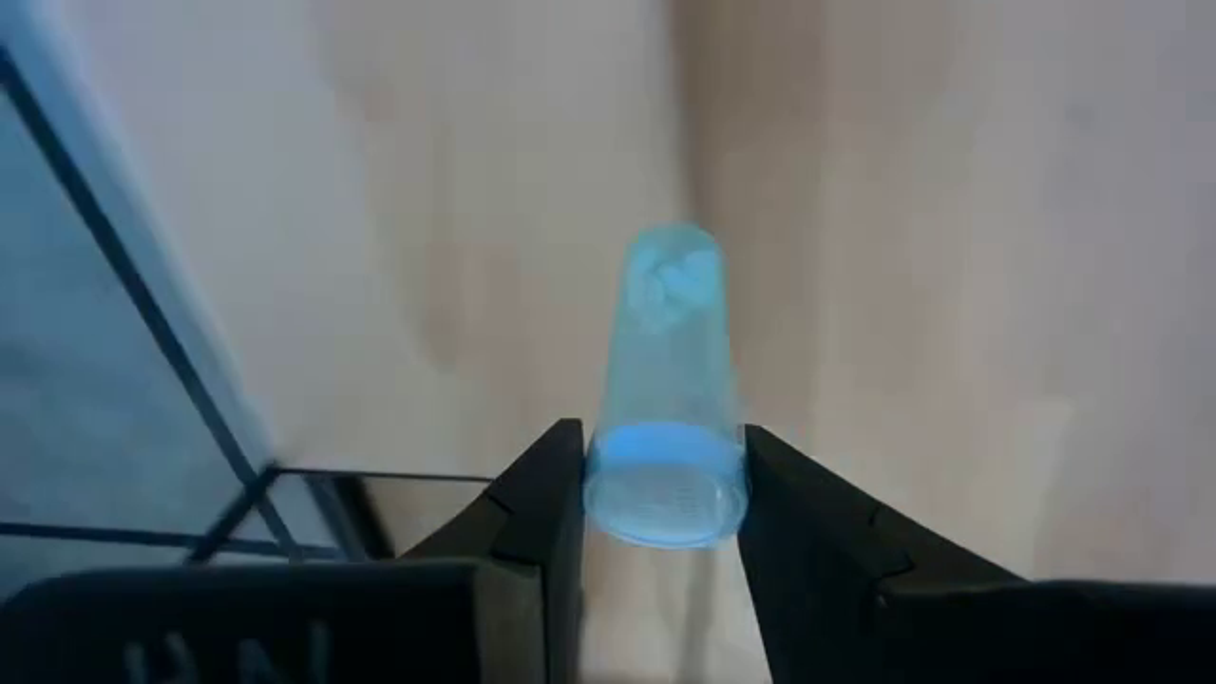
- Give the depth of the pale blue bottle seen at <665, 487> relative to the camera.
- Roughly 8.5 centimeters.
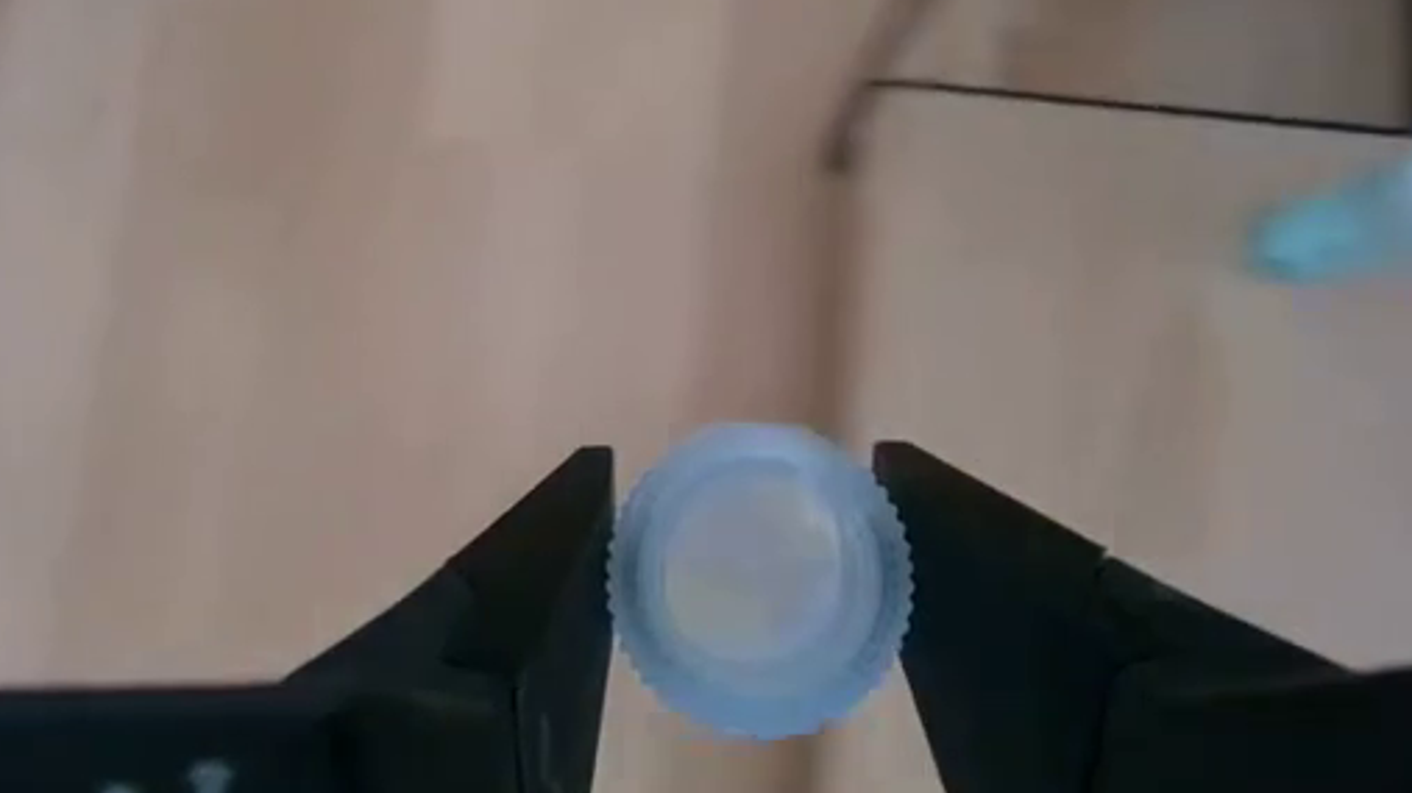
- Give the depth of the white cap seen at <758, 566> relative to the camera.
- Roughly 8.7 centimeters.
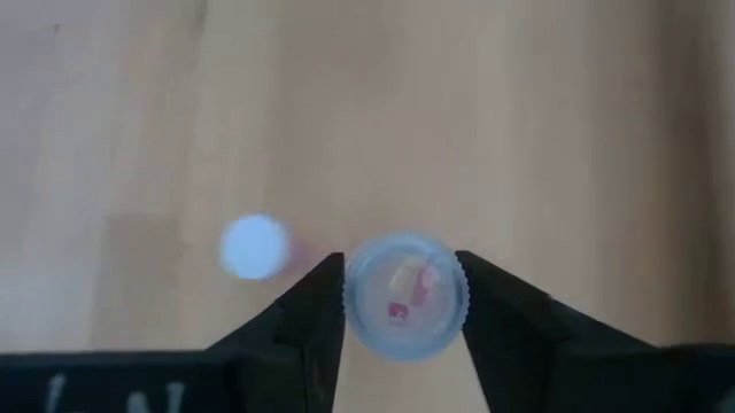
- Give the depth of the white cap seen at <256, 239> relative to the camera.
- Roughly 15.2 centimeters.
